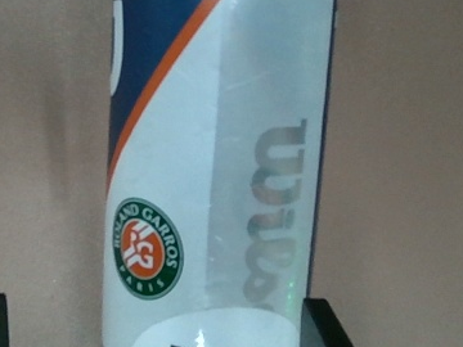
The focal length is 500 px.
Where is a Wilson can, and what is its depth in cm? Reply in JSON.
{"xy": [215, 185], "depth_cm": 13.9}
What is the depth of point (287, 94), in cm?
13.8
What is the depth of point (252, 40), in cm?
13.2
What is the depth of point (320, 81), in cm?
14.6
